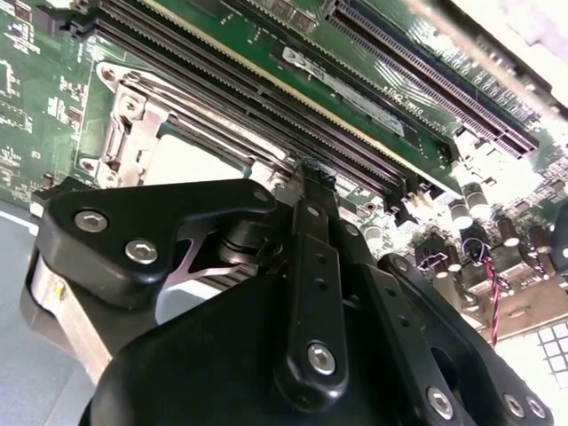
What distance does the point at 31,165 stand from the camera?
0.180 meters

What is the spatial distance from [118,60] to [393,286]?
127 millimetres

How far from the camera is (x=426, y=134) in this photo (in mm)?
131

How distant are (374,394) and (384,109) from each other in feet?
0.299

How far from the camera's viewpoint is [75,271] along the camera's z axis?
7.0 centimetres

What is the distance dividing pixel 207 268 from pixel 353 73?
0.273ft

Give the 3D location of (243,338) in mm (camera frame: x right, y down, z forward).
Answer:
(-8, 25, 68)

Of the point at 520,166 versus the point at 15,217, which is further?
the point at 15,217

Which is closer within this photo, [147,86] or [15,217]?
[147,86]

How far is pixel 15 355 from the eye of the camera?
16.9 centimetres

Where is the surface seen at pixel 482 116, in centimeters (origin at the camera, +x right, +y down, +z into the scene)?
(6.8, -3.2, 11.9)

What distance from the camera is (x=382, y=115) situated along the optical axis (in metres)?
0.117

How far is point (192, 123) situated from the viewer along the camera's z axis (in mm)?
144

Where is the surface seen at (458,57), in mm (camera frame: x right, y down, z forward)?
(58, -51, 116)

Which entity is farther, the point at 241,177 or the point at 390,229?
the point at 390,229

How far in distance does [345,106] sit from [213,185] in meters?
0.047

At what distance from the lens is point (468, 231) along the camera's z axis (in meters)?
0.168

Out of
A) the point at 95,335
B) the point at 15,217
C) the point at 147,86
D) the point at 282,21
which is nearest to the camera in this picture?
the point at 95,335

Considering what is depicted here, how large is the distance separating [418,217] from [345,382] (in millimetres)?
99

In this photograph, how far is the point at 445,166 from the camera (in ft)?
0.408

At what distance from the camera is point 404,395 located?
6.4 cm

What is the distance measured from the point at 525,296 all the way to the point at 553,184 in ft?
0.187

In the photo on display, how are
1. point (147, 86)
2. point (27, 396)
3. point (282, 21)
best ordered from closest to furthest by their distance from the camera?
1. point (282, 21)
2. point (147, 86)
3. point (27, 396)
